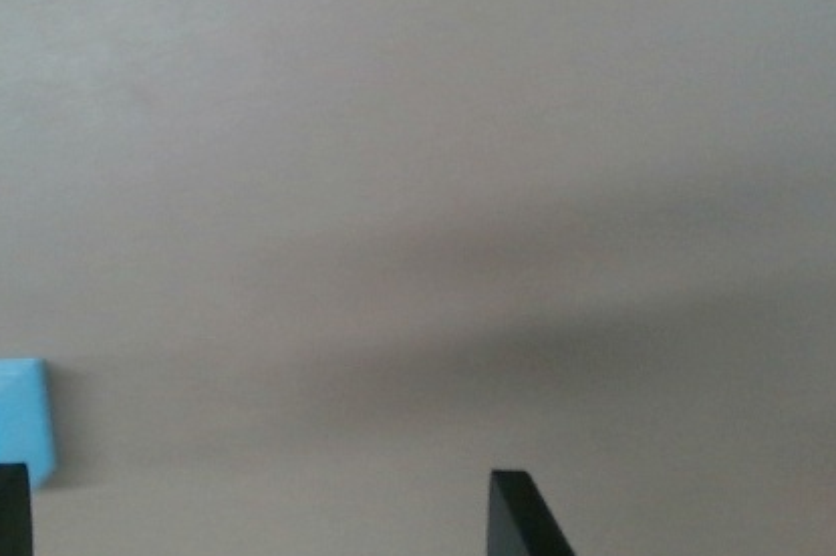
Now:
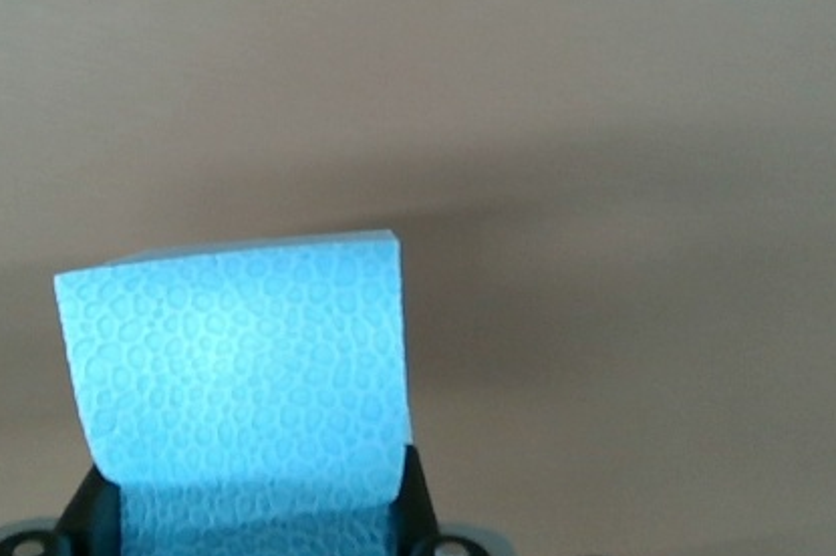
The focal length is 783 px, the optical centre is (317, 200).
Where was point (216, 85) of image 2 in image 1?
[493, 8]
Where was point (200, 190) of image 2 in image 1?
[485, 95]
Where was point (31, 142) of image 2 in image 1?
[349, 68]
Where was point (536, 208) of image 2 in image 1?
[768, 87]
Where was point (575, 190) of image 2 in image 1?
[801, 69]
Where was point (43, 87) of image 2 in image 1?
[357, 23]
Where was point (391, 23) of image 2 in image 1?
out of view
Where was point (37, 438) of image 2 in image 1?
[362, 313]
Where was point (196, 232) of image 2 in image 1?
[483, 131]
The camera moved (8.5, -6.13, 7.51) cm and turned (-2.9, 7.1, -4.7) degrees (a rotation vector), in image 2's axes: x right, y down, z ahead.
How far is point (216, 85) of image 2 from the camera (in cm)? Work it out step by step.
Match in image 1: (493, 8)
Lens distortion: small
Without the rotation = (493, 8) rotated by (2.9, -7.1, 4.7) degrees = (412, -19)
Shift in x = 412 − 216 = 196 px
Pixels from centre = 412 − 317 = 95 px
Depth = (focal length × move right − pixels from centre × move ahead) ÷ shift = (783 × 8.5 − 95 × 7.51) ÷ 196 = (6655.5 − 713.45) ÷ 196 = 5942.05 ÷ 196 = 30.3 cm
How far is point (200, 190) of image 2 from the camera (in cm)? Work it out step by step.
Match in image 1: (485, 95)
Lens distortion: small
Without the rotation = (485, 95) rotated by (2.9, -7.1, 4.7) degrees = (396, 67)
Shift in x = 396 − 200 = 196 px
Pixels from centre = 396 − 317 = 79 px
Depth = (focal length × move right − pixels from centre × move ahead) ÷ shift = (783 × 8.5 − 79 × 7.51) ÷ 196 = (6655.5 − 593.29) ÷ 196 = 6062.21 ÷ 196 = 30.9 cm
